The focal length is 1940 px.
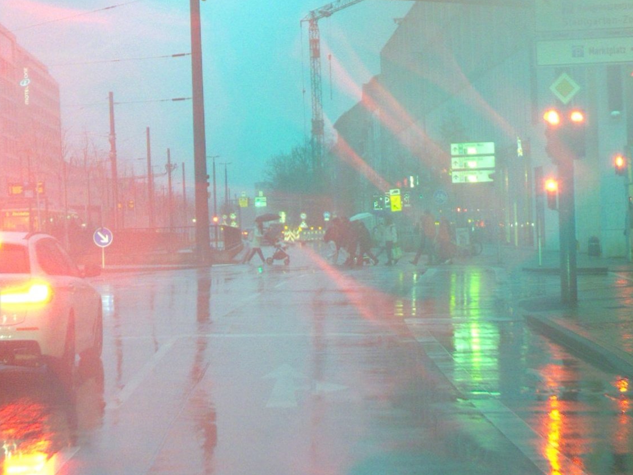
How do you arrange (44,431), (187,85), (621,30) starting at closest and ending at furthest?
(44,431), (621,30), (187,85)

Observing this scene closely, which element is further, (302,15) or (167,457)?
(302,15)

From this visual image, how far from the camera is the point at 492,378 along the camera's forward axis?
260 ft

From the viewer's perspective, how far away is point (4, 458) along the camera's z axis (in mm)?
18239

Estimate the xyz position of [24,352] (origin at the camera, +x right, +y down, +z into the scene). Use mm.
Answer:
(-2756, 1082, 18329)

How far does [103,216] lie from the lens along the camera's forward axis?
204 ft

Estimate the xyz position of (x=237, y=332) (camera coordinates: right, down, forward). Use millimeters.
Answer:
(-2548, 3031, 62373)

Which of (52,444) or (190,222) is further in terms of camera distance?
(190,222)

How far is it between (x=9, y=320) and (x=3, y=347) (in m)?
0.25

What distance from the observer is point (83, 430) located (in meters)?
18.7

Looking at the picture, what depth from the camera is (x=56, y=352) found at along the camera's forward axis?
1838 centimetres

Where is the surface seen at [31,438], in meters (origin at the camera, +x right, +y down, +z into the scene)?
(-2.69, 1.89, 18.32)

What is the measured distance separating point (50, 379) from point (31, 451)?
0.70 metres

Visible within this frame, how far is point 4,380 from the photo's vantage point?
60.2ft

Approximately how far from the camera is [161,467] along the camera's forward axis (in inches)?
729

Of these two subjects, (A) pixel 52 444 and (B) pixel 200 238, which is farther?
(B) pixel 200 238

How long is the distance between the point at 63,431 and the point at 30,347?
0.85m

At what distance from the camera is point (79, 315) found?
1857 centimetres

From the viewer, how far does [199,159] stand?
62.1 metres

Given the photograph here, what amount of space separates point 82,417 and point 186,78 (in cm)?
4412

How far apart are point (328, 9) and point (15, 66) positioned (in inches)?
601

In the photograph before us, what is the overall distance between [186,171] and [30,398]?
44.0m

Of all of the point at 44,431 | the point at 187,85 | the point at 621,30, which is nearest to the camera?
the point at 44,431
